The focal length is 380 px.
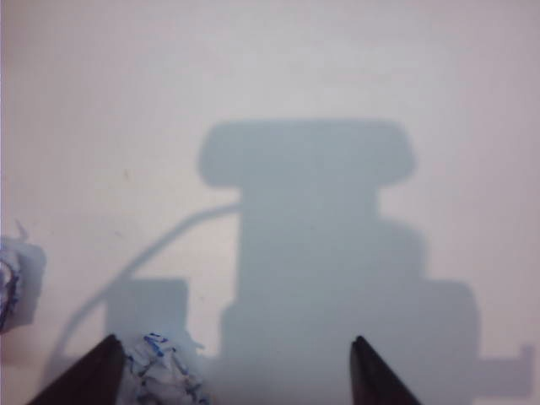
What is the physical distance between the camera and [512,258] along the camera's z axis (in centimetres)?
15.5

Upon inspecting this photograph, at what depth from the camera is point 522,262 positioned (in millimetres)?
155

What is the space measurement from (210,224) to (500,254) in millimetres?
117

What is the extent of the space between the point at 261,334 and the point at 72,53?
136mm

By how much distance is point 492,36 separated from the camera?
162 mm

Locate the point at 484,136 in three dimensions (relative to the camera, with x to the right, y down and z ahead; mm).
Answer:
(86, -27, 158)

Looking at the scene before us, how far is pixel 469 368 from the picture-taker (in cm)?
15.1

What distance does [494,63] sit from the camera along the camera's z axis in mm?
161

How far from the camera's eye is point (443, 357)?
0.497 feet

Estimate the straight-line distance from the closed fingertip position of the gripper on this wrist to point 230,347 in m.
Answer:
0.058

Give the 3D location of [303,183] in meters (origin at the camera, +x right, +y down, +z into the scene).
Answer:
(0.012, -0.007, 0.155)

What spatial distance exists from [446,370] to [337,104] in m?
0.114

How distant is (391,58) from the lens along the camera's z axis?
0.525 feet

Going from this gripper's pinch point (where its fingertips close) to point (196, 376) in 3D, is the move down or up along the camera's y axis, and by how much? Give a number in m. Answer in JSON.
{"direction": "down", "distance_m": 0.031}

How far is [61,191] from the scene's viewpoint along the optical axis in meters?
0.153

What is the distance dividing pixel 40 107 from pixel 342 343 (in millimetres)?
152

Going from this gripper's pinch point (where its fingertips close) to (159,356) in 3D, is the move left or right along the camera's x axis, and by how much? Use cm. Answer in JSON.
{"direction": "left", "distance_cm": 3.5}

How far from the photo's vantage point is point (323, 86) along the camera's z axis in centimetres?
15.8

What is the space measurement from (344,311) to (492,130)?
9.6cm

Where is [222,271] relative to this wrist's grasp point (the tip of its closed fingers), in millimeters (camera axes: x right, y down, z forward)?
(-12, -9, 56)

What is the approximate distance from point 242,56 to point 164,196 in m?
0.066

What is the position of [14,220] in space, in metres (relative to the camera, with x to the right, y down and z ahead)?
(-0.102, 0.008, 0.152)
